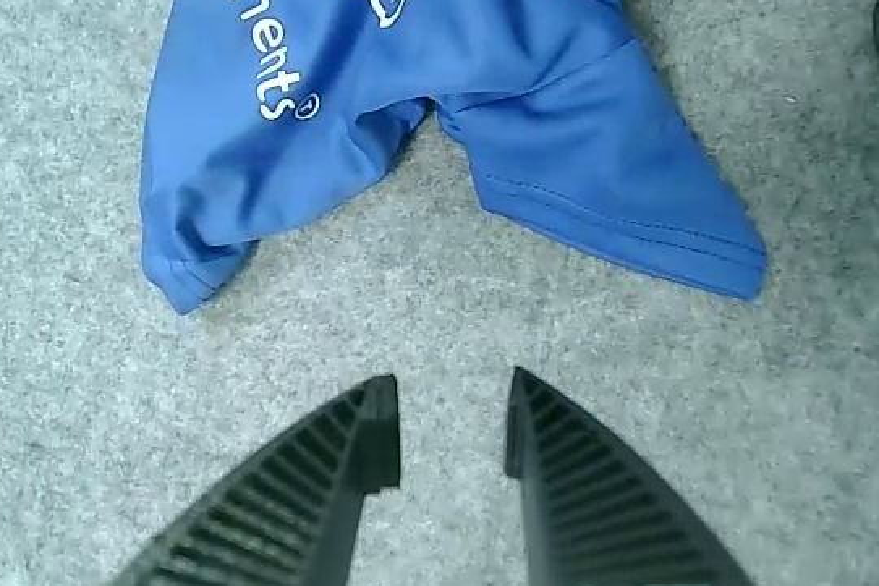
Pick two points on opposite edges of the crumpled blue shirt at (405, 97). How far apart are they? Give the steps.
Real span ≈ 20.7 cm
Endpoints: (149, 97), (670, 97)
Span in pixels = 670 − 149 = 521 px
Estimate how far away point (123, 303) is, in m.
0.333
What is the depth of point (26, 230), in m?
0.349
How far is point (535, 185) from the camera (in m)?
0.265
